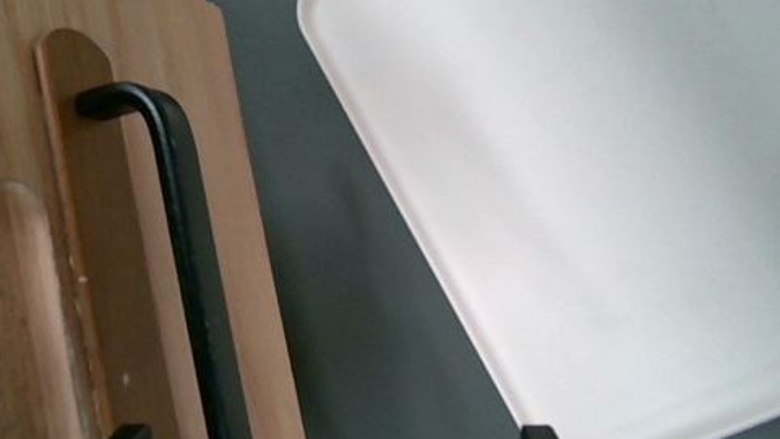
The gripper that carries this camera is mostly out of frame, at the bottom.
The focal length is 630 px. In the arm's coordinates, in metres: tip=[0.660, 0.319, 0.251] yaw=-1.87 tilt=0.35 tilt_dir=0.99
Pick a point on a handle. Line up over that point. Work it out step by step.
Handle: at (203, 321)
Going straight down, the gripper lands at: (495, 289)
Gap right in the image ≈ -0.039 m
Gap up in the image ≈ 0.026 m (as if seen from straight overhead; perspective puts the point's pixel below the landing spot)
Image right, in the arm's axes = (cos(yaw), sin(yaw)) = (cos(-1.87), sin(-1.87)) = (-0.295, -0.956)
Image up, in the arm's axes = (-sin(yaw), cos(yaw)) = (0.956, -0.295)
Move = gap right * image right + gap up * image up = -0.039 * (-0.295, -0.956) + 0.026 * (0.956, -0.295) = (0.036, 0.030) m
Goal = tip + move = (0.660, 0.319) + (0.036, 0.030) = (0.696, 0.349) m
Length of the move = sqrt(0.036^2 + 0.030^2) = 0.047 m
Lined up to begin with (within 0.02 m)? 0.047 >= 0.02, so no
